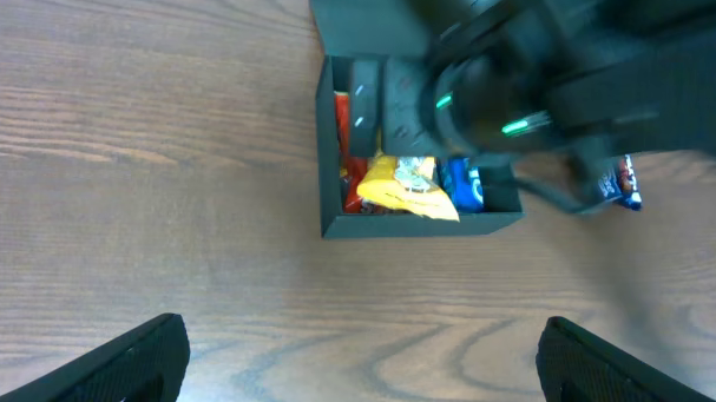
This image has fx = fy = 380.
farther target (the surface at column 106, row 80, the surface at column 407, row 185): surface at column 106, row 80
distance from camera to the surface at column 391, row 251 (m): 0.425
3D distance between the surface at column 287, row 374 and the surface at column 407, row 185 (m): 0.208
